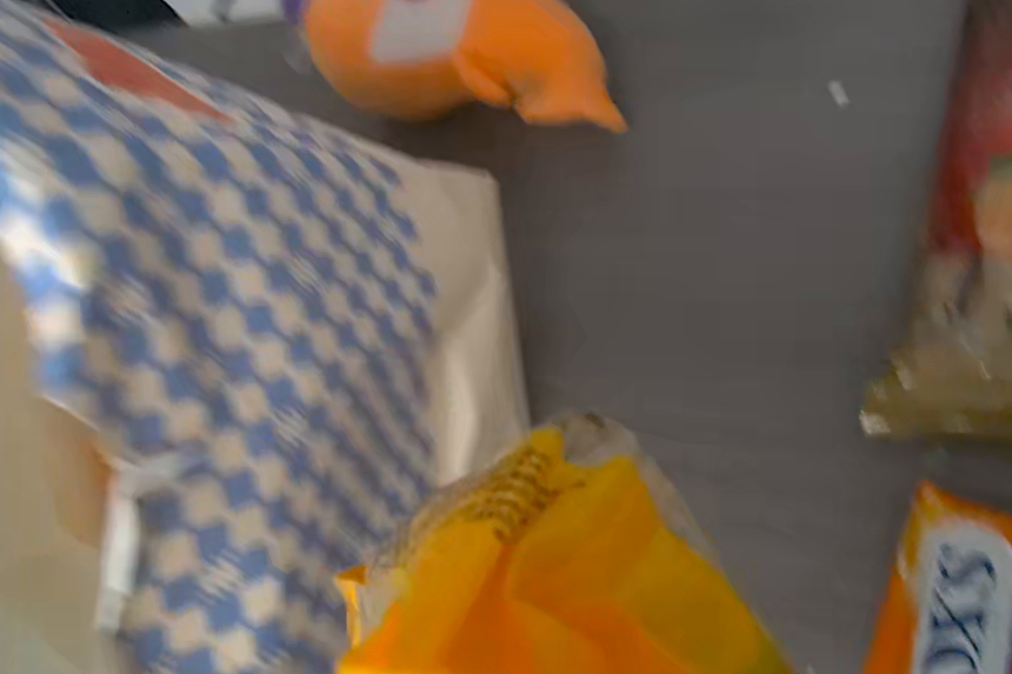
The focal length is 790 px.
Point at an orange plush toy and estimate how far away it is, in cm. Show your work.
Pixel: (424, 34)
Edges: (293, 22), (592, 38)
Size in the image = √((592 - 293)² + (38 - 22)²) = 299 px
Real size ≈ 19.5 cm
Distance = focal length × real size / size in the image = 790 × 19.5 / 299 = 51.5 cm
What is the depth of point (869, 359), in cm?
39.2
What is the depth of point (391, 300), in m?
0.321
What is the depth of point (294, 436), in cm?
27.0
